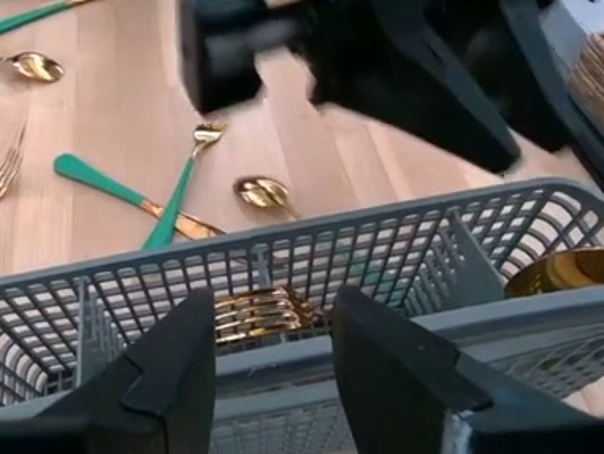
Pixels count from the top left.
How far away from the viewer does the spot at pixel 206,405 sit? 9.2cm.
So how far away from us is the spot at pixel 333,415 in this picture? 21.9cm.
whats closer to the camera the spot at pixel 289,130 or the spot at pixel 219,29 The spot at pixel 219,29.
